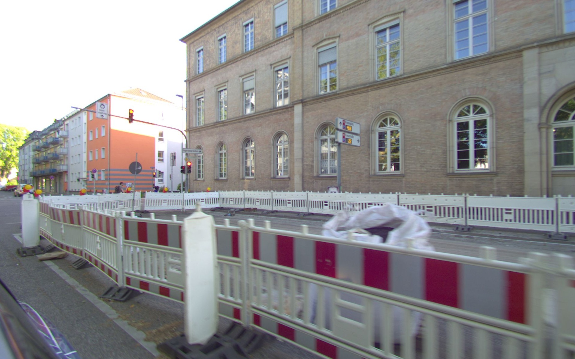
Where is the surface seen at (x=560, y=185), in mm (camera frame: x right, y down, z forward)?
(9120, 225, 9815)

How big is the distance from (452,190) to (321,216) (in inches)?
209

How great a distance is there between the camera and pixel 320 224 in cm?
1216

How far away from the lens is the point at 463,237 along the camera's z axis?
8.83 metres

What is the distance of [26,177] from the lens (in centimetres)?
7964

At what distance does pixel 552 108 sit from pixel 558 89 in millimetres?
582

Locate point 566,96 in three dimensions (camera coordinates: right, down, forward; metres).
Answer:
(9.15, -2.59, 9.63)

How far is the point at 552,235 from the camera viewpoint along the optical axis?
318 inches

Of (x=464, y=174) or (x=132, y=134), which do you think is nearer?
(x=464, y=174)

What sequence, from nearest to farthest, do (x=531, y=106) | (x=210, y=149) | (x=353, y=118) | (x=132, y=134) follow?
(x=531, y=106)
(x=353, y=118)
(x=210, y=149)
(x=132, y=134)

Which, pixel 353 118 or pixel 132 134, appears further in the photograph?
pixel 132 134

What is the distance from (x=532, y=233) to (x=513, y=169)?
9.42 ft

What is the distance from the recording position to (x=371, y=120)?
1387 cm

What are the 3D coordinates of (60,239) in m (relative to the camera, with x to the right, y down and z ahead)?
(-4.68, 1.25, 6.29)

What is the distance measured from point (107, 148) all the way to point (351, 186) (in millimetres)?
33865

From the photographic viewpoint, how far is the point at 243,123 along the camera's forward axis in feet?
67.4

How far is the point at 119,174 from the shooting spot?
121 ft

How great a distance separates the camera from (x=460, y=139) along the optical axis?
11.6 m

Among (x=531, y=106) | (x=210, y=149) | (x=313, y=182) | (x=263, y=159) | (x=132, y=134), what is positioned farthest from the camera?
(x=132, y=134)

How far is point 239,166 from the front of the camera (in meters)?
20.9

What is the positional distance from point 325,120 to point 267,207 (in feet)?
17.5

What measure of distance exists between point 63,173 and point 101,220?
4833 centimetres
